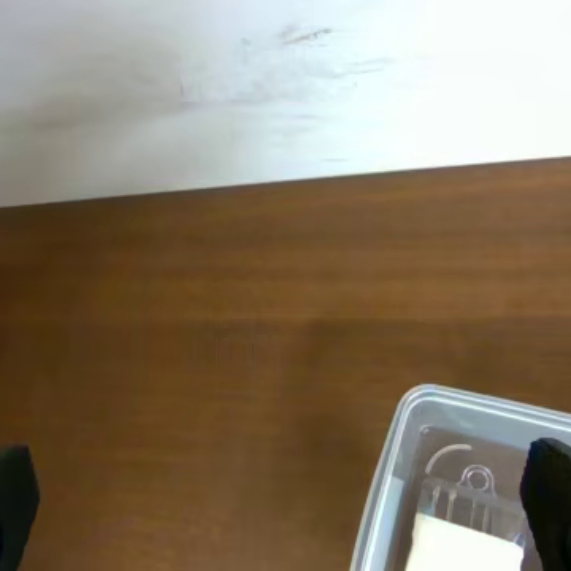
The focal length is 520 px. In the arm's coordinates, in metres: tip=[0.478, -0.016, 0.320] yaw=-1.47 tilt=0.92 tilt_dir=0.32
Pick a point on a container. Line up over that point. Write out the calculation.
Container: at (460, 430)
Where the gripper would land: (403, 512)
Offset right in the image ~ 0.047 m
Offset up in the image ~ 0.058 m
Image right, in the arm's axes = (cos(yaw), sin(yaw)) = (cos(-1.47), sin(-1.47)) = (0.101, -0.995)
Image up, in the arm's axes = (-sin(yaw), cos(yaw)) = (0.995, 0.101)
Move = offset right * image right + offset up * image up = 0.047 * (0.101, -0.995) + 0.058 * (0.995, 0.101) = (0.062, -0.041) m
Goal = tip + move = (0.478, -0.016) + (0.062, -0.041) = (0.540, -0.057) m
Distance to move = sqrt(0.062**2 + (-0.041)**2) = 0.074 m
Lined up to begin with (within 0.02 m)? 0.074 >= 0.02, so no
